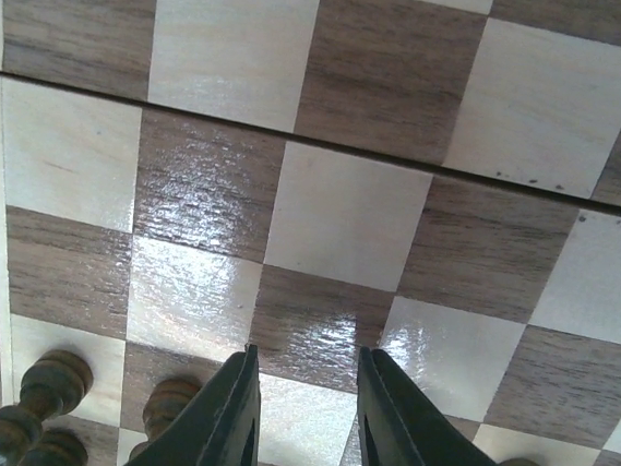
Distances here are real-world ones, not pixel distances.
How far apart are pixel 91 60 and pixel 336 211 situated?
0.059 meters

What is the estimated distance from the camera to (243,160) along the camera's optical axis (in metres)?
0.089

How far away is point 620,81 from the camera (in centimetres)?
8.0

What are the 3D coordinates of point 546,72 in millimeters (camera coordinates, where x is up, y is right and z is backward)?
(30, 44, -80)

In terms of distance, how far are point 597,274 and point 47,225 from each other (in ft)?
0.404

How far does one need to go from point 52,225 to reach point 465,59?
0.313ft

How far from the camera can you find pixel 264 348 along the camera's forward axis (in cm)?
10.5

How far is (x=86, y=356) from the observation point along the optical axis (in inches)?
4.30

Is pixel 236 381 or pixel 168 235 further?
pixel 168 235

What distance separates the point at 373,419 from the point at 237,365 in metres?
0.027

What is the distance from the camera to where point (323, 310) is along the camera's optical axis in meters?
0.100

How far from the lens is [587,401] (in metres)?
0.104

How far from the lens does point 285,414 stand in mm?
112

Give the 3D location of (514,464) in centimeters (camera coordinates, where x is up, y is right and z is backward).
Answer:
(-5.9, 5.2, -11.1)

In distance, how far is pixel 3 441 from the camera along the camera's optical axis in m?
0.087

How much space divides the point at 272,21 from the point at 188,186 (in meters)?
0.037

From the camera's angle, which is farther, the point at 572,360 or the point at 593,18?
the point at 572,360

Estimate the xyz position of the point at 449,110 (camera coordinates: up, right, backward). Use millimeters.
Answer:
(24, 27, -83)

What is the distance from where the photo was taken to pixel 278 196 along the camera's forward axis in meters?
0.091

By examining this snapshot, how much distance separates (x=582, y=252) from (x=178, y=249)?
0.088 m
